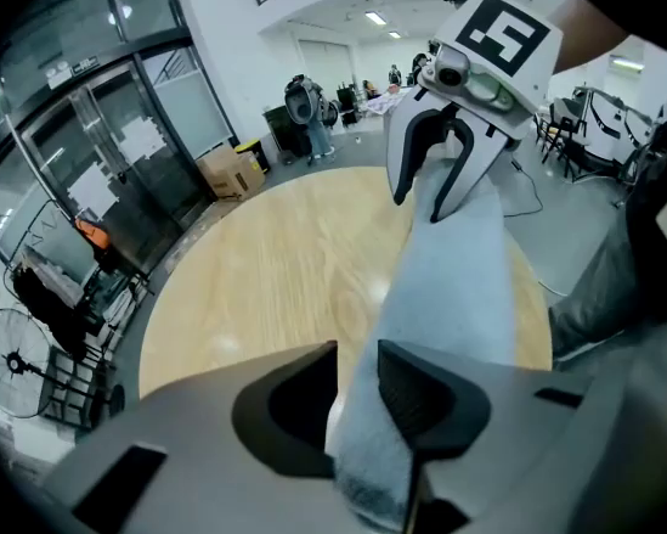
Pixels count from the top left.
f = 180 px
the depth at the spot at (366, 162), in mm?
around 1967 mm
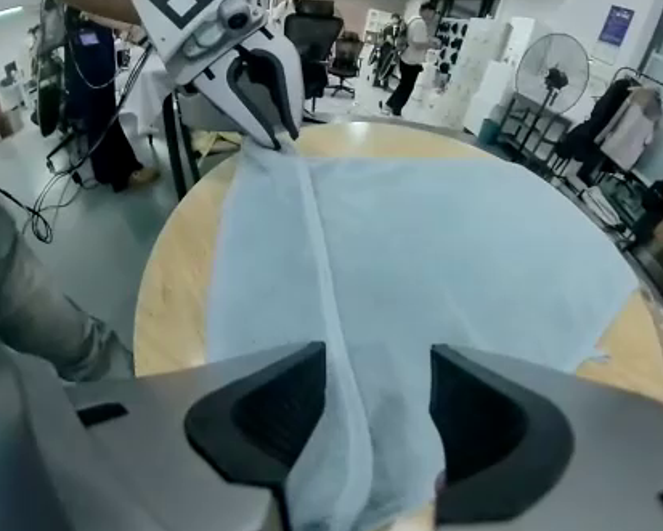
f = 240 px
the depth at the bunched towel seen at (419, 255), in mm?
around 198 mm
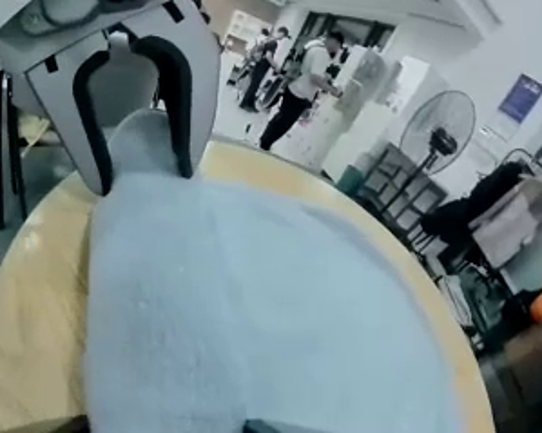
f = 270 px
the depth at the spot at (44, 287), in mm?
around 105 mm
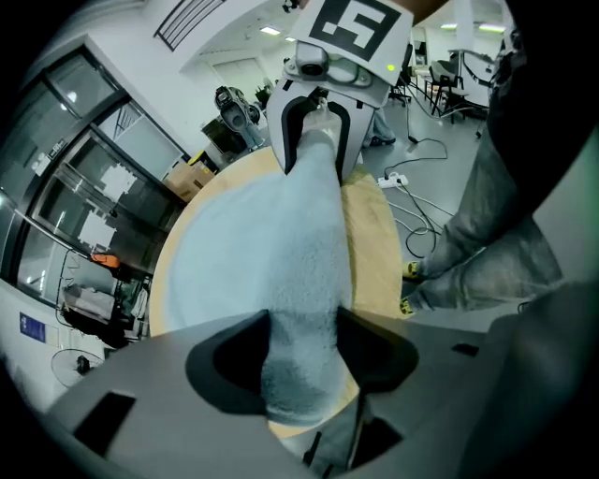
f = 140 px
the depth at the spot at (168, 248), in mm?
around 335 mm
